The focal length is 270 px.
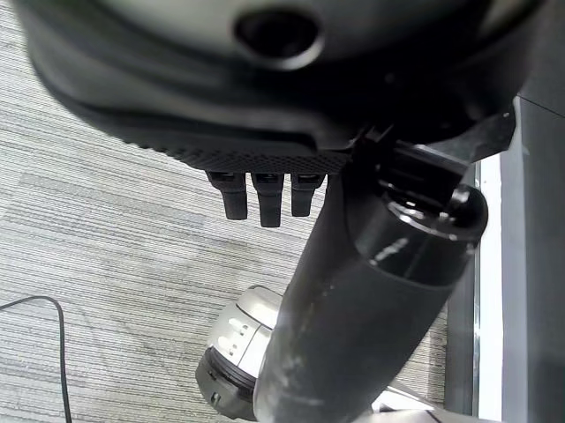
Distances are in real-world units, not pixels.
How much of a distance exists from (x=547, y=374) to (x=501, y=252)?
0.233 m

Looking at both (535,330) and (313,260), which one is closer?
(313,260)

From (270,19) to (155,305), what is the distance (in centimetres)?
53.1

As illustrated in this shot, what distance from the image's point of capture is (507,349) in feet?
1.573

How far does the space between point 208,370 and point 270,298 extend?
86 millimetres

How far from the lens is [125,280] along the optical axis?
475 millimetres

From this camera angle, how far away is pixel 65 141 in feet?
1.652

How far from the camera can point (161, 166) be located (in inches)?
21.01

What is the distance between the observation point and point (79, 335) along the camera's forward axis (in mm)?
441

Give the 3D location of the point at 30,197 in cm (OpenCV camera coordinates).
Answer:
(-46.5, -4.2, 46.7)

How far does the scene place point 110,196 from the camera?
50.0 centimetres

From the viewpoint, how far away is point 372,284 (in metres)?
0.070

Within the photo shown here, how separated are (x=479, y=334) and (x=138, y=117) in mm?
613

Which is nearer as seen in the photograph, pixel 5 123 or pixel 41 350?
pixel 41 350

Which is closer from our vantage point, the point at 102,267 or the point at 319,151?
the point at 319,151

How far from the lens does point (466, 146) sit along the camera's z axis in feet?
0.206

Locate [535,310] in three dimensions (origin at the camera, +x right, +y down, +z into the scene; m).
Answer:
(0.460, 0.170, 0.510)

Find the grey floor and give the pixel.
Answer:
(106, 248)
